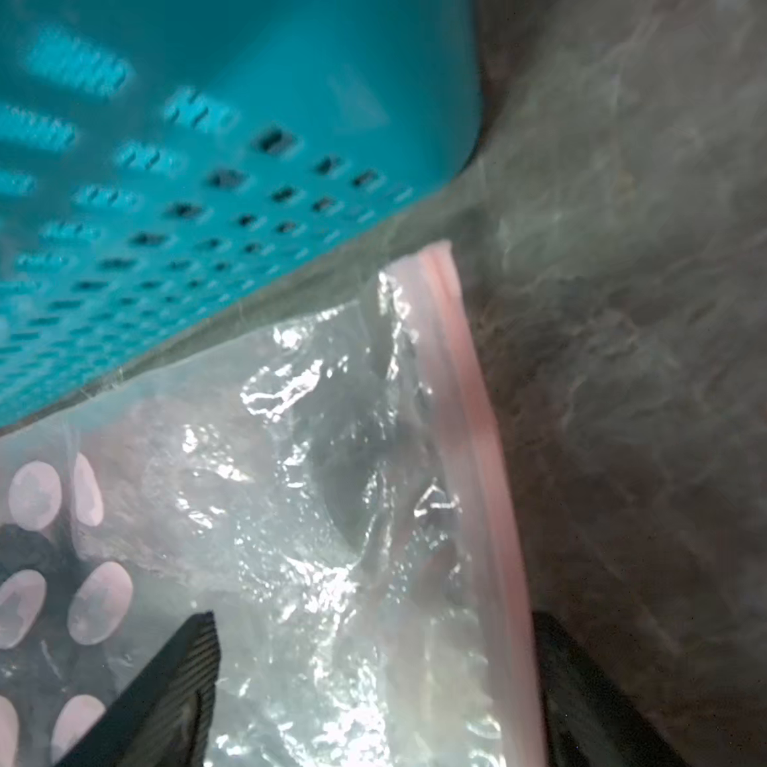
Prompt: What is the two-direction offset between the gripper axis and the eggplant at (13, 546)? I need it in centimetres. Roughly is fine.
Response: Left: 16 cm and down: 6 cm

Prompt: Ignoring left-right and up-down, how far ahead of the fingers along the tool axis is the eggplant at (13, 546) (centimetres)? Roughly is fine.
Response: 9 cm

